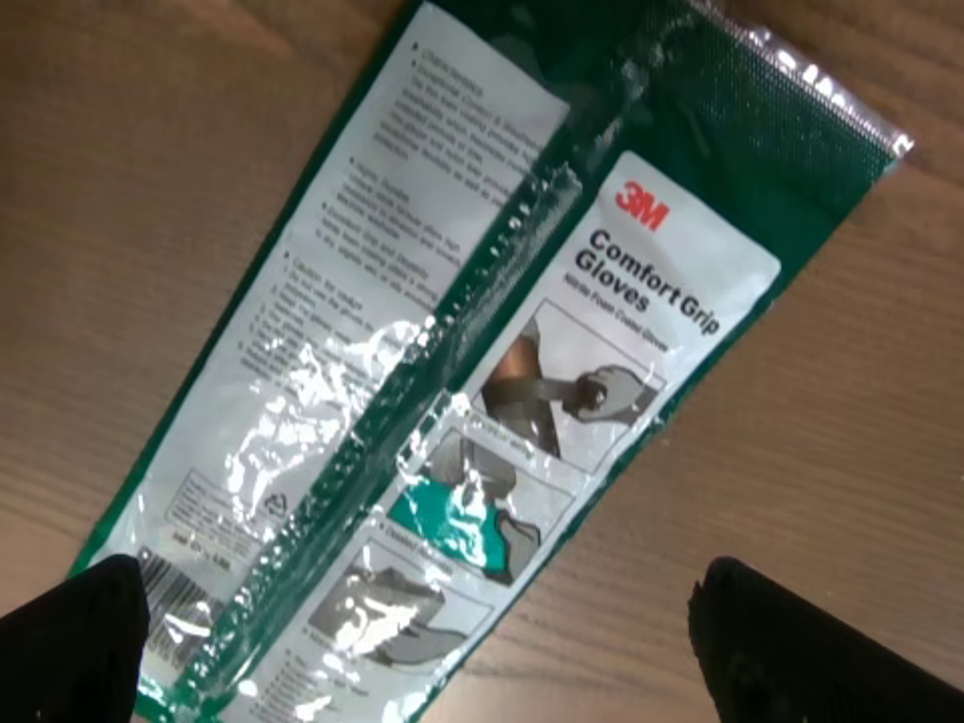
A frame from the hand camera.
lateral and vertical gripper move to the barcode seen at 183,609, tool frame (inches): 3.1 to the left / 4.0 down
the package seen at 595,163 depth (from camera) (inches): 7.1
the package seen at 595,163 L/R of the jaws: right
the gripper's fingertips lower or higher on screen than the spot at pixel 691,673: higher
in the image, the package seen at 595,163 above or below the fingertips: above
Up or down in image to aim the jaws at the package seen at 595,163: up
